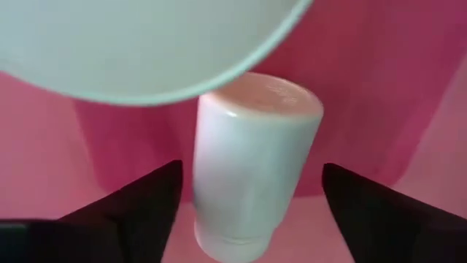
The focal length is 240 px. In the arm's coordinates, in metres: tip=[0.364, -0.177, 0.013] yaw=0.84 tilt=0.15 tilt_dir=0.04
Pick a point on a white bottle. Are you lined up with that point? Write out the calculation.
White bottle: pixel (255, 161)
Spot straight below the gripper: (256, 174)
Offset right in the image ≈ -0.006 m
Offset up in the image ≈ 0.023 m
Image right, in the arm's axes = (cos(yaw), sin(yaw)) = (cos(0.84), sin(0.84)) = (0.667, 0.745)
Image up, in the arm's axes = (-sin(yaw), cos(yaw)) = (-0.745, 0.667)
Move = offset right × image right + offset up × image up = -0.006 × (0.667, 0.745) + 0.023 × (-0.745, 0.667) = (-0.021, 0.011) m
Target = tip + move = (0.364, -0.177) + (-0.021, 0.011) = (0.343, -0.166) m
Length of the move = √((-0.021)² + 0.011²) = 0.024 m
Lined up (within 0.02 m)? 0.024 ≥ 0.02, so no
